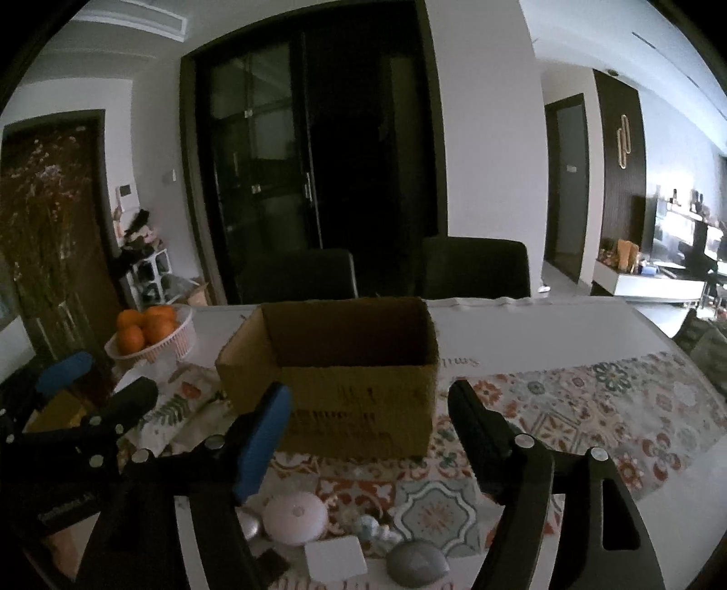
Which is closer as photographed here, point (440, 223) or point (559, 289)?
point (440, 223)

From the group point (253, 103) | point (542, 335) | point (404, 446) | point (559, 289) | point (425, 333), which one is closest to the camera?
point (404, 446)

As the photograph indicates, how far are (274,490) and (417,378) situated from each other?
0.727 ft

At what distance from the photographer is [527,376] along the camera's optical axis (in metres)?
0.408

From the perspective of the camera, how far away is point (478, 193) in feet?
4.166

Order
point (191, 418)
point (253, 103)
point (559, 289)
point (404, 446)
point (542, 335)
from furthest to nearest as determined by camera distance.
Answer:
point (559, 289), point (253, 103), point (542, 335), point (191, 418), point (404, 446)

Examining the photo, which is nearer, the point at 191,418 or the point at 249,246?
the point at 191,418

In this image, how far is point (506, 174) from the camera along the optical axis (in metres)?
1.202

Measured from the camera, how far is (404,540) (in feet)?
0.695

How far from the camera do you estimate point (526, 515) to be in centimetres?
4.7

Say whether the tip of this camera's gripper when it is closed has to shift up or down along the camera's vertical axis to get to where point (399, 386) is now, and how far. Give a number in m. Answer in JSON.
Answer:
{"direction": "down", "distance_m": 0.030}

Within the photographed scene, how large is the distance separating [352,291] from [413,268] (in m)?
1.015

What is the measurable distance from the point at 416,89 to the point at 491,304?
139.2cm

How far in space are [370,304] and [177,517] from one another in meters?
0.387

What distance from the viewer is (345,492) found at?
0.891 ft

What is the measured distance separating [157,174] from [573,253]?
3906 millimetres

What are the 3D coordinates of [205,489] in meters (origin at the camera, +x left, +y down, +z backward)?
(0.047, 0.051, -0.059)

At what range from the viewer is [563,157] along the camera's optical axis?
90.86 inches

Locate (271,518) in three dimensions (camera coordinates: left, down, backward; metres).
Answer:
(0.097, 0.209, -0.215)

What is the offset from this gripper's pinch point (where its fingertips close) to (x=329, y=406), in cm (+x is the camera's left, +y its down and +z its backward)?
(3.9, 5.6, -13.4)

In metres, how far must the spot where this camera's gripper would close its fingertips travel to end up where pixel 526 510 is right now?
0.090

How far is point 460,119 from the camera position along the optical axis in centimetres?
109.6

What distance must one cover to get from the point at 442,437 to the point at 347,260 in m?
0.547

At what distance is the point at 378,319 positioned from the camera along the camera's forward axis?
0.373 meters

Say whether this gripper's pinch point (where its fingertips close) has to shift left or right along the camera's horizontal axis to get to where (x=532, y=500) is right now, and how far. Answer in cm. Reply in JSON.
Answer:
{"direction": "right", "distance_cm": 4.1}

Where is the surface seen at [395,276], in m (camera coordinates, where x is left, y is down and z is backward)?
(-0.170, -0.225, -1.722)

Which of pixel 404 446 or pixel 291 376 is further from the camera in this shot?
pixel 404 446
